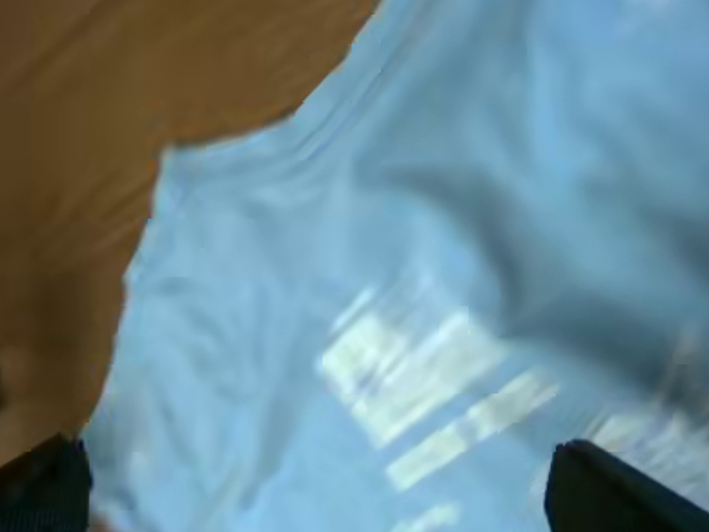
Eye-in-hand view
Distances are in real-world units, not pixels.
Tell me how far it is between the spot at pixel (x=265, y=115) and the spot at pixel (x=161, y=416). 23.1 cm
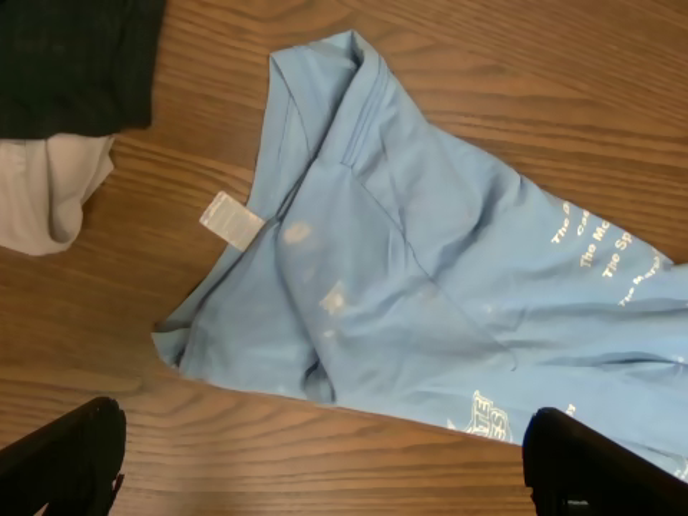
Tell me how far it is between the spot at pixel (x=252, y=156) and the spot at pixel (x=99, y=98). 9.9 cm
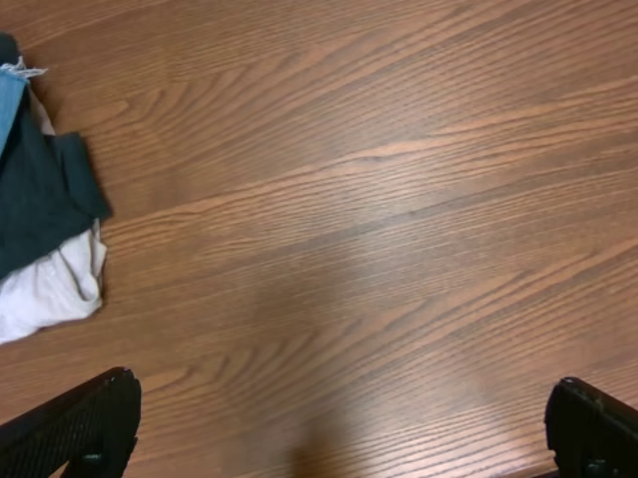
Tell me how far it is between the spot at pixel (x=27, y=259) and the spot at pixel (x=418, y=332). 38.0 cm
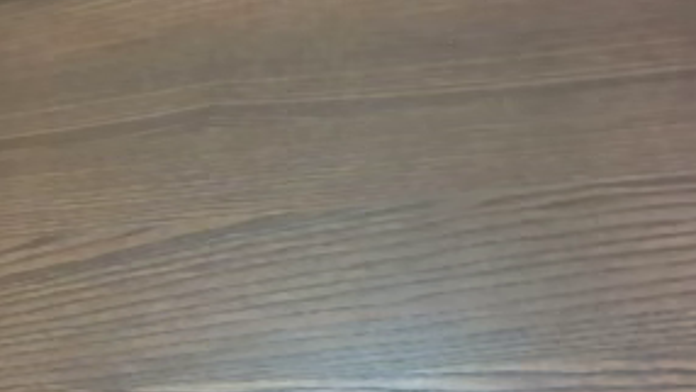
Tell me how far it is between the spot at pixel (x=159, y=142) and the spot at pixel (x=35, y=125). 10.7 cm
